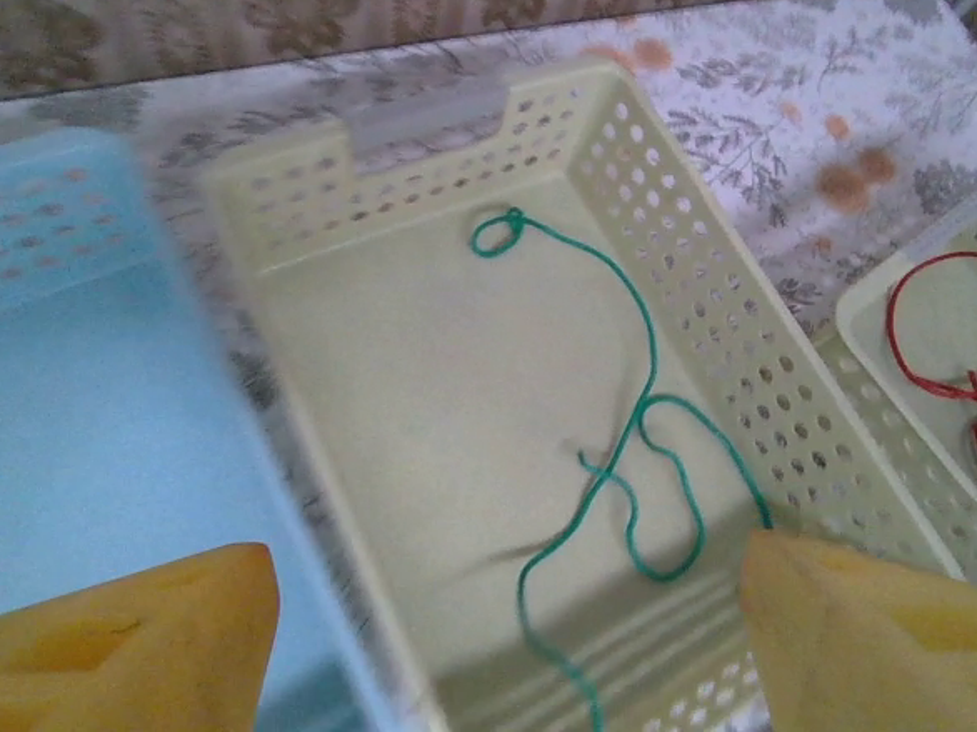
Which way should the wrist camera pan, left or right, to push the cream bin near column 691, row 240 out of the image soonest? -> left
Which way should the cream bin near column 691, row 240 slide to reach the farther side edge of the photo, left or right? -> left
